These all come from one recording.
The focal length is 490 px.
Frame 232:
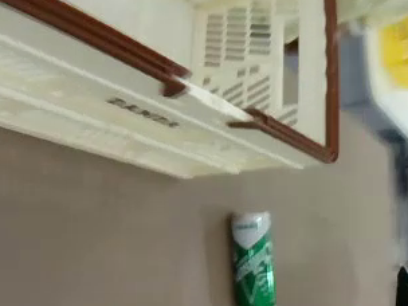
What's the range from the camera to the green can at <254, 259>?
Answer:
About 625 mm
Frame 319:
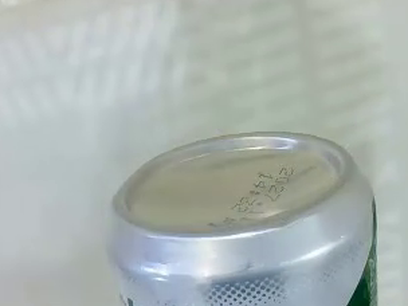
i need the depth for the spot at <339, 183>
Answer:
About 93 mm
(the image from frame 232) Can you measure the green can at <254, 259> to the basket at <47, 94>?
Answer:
About 387 mm
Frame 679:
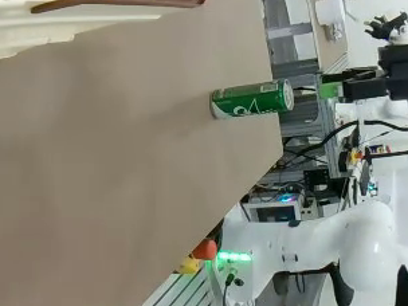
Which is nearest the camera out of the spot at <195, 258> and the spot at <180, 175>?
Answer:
The spot at <180, 175>
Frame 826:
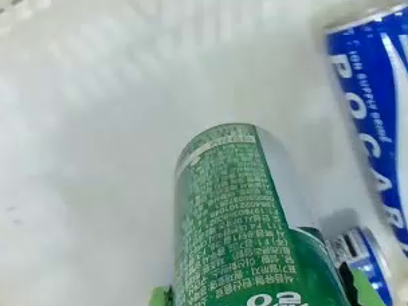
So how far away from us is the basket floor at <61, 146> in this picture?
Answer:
About 272 mm
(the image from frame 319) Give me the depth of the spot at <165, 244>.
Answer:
About 86 mm
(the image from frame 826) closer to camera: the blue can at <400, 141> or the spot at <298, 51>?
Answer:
The blue can at <400, 141>
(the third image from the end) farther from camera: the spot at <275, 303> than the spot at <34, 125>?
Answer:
No
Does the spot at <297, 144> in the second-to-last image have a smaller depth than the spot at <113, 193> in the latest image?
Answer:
No
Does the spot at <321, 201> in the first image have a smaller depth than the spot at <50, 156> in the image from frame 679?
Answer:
No
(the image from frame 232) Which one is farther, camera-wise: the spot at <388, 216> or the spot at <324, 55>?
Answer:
The spot at <388, 216>
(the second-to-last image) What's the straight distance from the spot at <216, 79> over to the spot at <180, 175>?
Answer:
About 221 mm
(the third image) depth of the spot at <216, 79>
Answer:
About 851 mm
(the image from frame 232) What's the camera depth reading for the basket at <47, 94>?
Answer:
About 334 mm
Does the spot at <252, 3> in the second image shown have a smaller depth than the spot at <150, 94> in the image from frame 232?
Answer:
Yes
